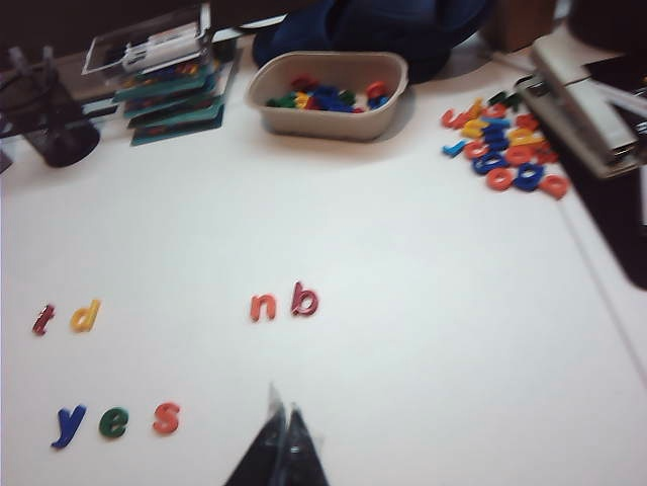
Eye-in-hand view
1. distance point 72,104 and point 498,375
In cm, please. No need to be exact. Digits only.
60
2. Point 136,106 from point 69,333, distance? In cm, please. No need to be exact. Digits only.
32
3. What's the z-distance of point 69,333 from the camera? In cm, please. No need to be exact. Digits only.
44
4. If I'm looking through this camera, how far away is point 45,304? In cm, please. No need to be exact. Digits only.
47
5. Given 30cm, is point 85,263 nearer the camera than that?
Nope
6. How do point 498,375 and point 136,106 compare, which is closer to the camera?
point 498,375
